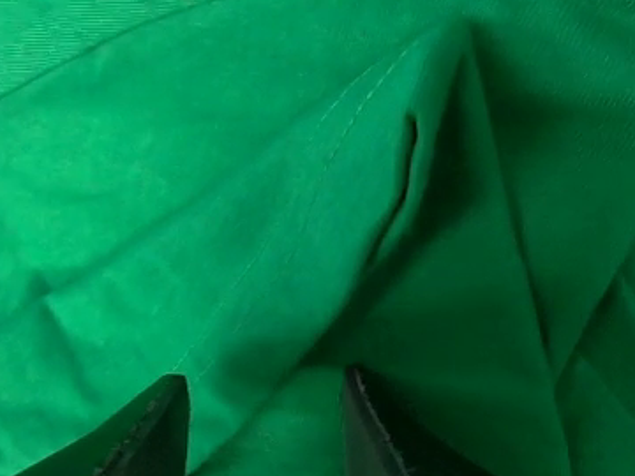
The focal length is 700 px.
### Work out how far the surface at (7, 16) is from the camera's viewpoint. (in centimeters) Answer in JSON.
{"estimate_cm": 15.0}

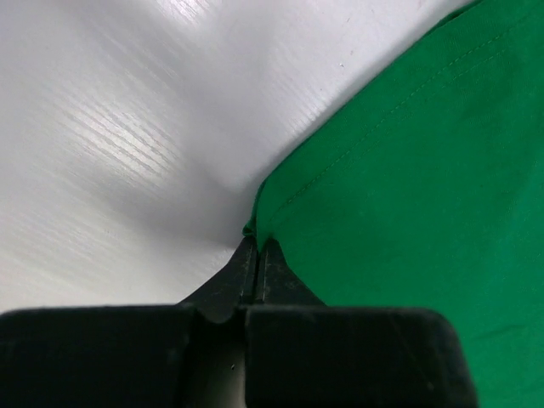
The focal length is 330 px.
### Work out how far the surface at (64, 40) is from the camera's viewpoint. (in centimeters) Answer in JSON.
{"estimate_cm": 10.8}

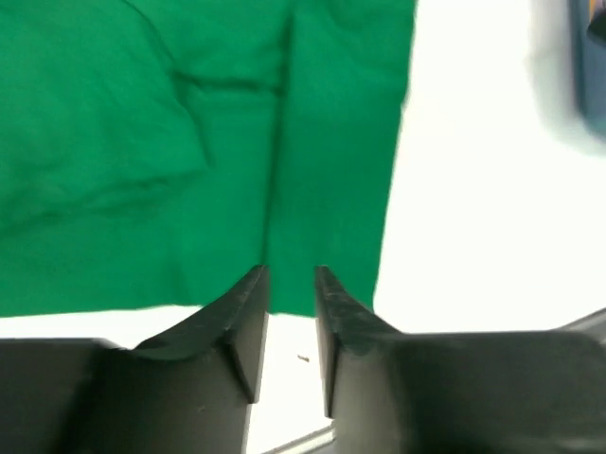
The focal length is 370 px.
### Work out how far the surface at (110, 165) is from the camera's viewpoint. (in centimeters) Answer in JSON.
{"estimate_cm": 21.2}

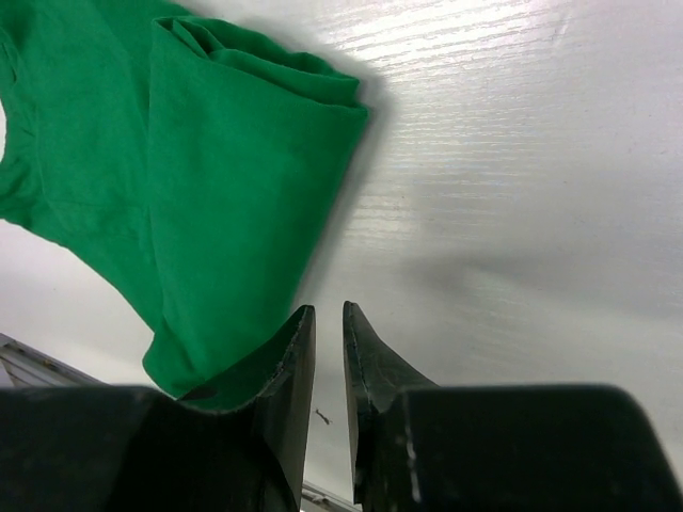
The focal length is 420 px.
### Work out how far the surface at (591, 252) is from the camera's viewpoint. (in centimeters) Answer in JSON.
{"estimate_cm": 14.1}

